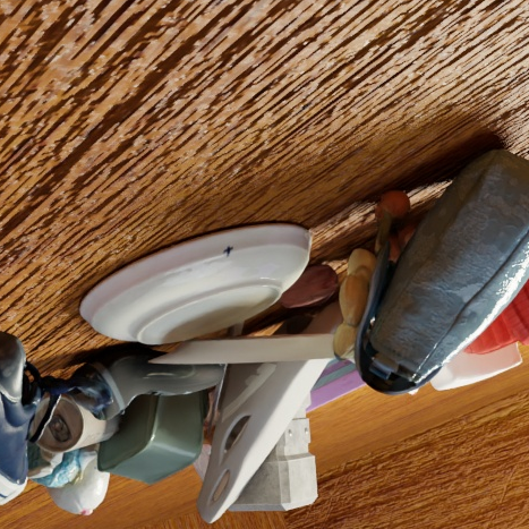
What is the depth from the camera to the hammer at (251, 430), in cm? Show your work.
Edges: (259, 363), (259, 511)
Actual span across the line of sight ≈ 17.1 cm
Span in pixels = 511 - 363 = 148 px
Focal length ≈ 1040 px
Distance = focal length × actual span / span in pixels = 1040 × 17.1 / 148 = 120.2 cm
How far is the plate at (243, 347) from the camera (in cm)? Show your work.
Edges: (151, 361), (335, 352)
Actual span across the line of sight ≈ 15.2 cm
Span in pixels = √((335 - 151)² + (361 - 352)²) = 184 px
Distance = focal length × actual span / span in pixels = 1040 × 15.2 / 184 = 85.9 cm
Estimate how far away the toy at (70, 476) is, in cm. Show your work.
Edges: (30, 476), (109, 476)
Actual span across the line of sight ≈ 8.6 cm
Span in pixels = 109 - 30 = 79 px
Distance = focal length × actual span / span in pixels = 1040 × 8.6 / 79 = 113.2 cm
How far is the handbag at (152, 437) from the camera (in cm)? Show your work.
Edges: (99, 446), (202, 445)
Actual span across the line of sight ≈ 10.6 cm
Span in pixels = √((202 - 99)² + (446 - 445)²) = 103 px
Distance = focal length × actual span / span in pixels = 1040 × 10.6 / 103 = 107.0 cm
